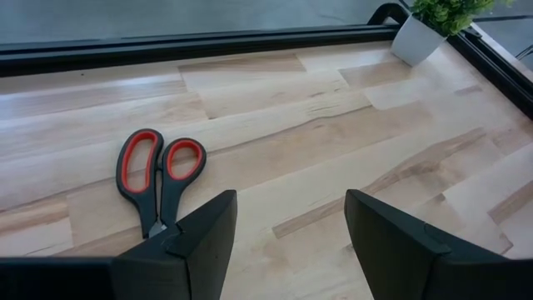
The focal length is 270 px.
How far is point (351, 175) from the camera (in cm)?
30.8
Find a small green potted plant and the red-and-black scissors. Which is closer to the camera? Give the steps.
Small green potted plant: pixel (441, 17), depth ≈ 39.8 cm
Red-and-black scissors: pixel (141, 197), depth ≈ 22.1 cm
Depths: 22.1 < 39.8
Closer: red-and-black scissors
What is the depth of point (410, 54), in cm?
46.7
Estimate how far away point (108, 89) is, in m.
0.278
